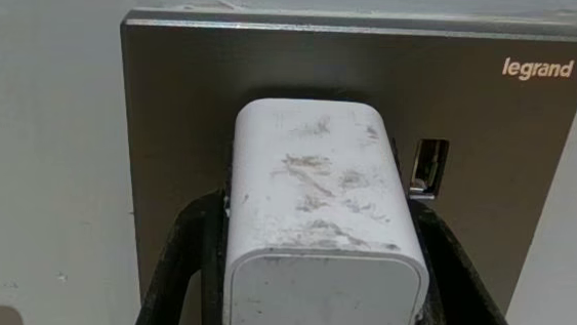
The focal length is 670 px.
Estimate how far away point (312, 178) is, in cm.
10.6
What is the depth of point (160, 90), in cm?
12.8
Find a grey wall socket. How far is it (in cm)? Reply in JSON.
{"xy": [494, 165], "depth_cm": 13.8}
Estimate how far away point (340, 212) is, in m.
0.10
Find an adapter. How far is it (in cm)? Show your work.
Location: (323, 277)
Opposite edges: (225, 286), (424, 295)
Size in the image = √((424 - 225)² + (295 - 286)²) = 199 px
True size ≈ 2.9 cm
Distance from the camera = focal length × true size / size in the image = 670 × 2.9 / 199 = 9.8 cm
